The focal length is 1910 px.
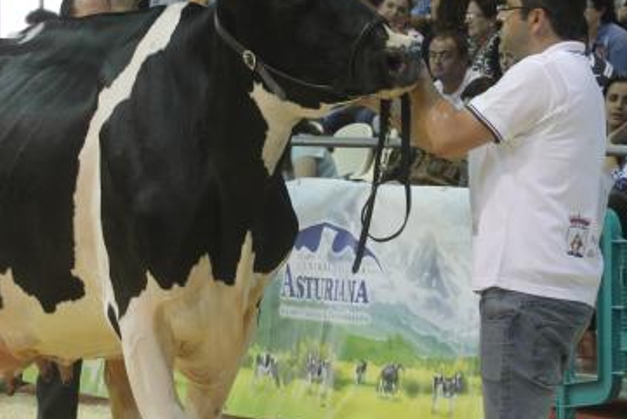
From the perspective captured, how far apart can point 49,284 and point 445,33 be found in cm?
430

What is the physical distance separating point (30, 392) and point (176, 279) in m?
5.35

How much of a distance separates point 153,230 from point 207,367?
1.83ft

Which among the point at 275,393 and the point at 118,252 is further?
the point at 275,393

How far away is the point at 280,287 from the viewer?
9760 millimetres

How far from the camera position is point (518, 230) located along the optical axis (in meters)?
5.46

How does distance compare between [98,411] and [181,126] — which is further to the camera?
[98,411]

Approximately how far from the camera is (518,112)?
5.40 metres

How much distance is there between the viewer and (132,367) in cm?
621

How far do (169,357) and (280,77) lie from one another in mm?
999

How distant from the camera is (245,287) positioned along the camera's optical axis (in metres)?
6.38

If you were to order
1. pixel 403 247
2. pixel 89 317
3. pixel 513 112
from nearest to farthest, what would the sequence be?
pixel 513 112
pixel 89 317
pixel 403 247

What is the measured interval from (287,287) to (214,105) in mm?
3639

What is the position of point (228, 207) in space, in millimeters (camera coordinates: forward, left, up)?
(6208, 276, 6)

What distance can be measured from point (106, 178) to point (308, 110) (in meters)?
0.75

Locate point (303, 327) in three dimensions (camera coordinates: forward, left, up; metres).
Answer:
(9.65, 0.05, -0.60)

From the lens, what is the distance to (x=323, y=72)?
5.92 m

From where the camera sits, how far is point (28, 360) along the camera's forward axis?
744cm

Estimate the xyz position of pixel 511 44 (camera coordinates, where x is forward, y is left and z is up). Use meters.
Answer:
(5.65, -0.58, 0.49)

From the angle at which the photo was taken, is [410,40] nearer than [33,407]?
Yes

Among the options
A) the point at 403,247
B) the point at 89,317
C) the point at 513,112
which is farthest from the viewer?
the point at 403,247

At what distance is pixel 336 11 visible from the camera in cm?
591

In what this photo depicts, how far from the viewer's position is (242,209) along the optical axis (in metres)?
6.22
